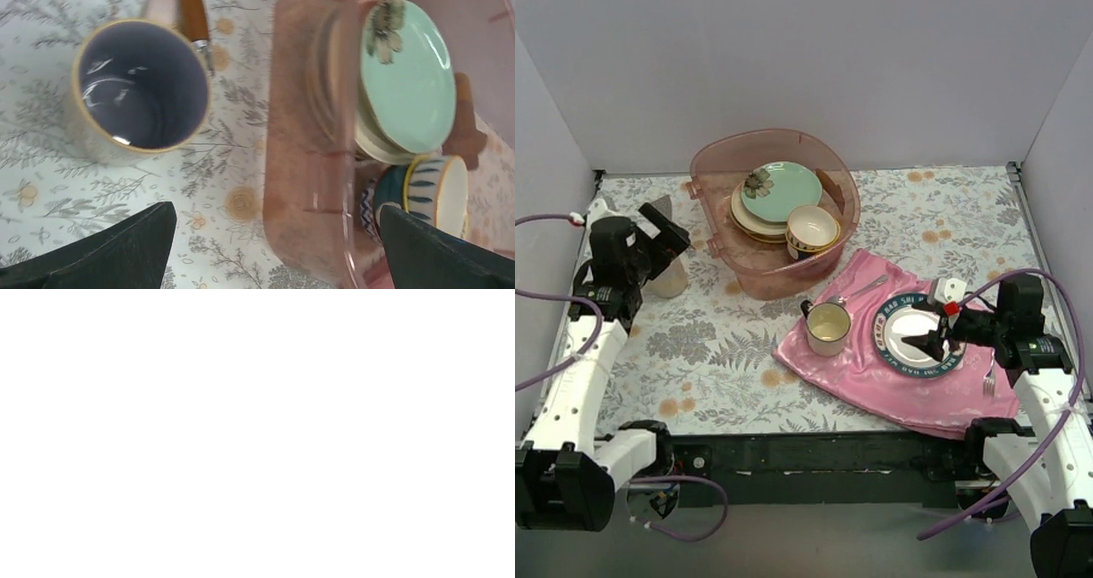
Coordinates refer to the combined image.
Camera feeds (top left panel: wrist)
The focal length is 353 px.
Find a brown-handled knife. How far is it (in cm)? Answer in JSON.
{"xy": [190, 6], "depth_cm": 34.0}
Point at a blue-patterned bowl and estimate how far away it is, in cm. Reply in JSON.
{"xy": [439, 195], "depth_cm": 35.4}
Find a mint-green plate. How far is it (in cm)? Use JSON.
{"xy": [407, 73], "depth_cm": 45.1}
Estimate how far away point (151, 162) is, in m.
0.33
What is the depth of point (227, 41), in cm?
38.5
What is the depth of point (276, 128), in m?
0.41
